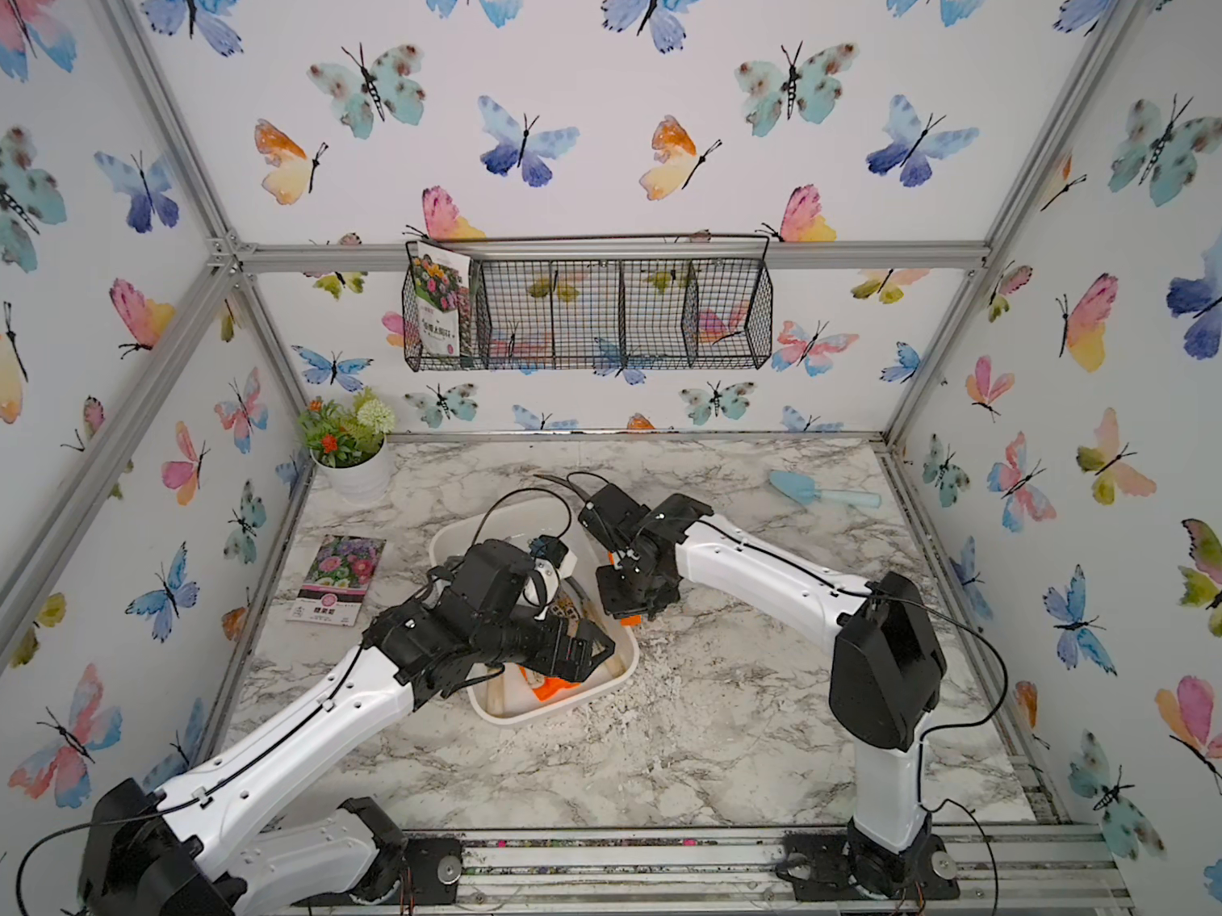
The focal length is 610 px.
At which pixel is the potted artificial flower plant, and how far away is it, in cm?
(348, 448), 102.2 cm
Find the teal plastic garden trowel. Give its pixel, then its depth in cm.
(803, 487), 115.2 cm
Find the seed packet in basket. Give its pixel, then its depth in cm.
(442, 278), 88.7 cm
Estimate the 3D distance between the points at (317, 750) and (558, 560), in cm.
31.7
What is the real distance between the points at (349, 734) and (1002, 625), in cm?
101.2
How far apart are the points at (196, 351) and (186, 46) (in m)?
0.37
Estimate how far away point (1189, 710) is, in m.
0.66
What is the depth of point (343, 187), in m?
0.90
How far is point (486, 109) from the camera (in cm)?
82.0
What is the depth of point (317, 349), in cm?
111.4
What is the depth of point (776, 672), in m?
0.92
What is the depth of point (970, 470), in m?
1.04
